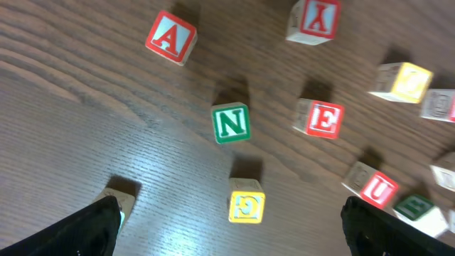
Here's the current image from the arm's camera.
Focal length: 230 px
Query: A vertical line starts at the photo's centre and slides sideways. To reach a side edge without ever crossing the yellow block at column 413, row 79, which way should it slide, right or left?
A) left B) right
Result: A)
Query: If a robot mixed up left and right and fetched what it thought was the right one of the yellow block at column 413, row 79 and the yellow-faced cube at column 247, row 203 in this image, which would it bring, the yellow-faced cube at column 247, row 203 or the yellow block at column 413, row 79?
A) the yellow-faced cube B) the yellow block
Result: A)
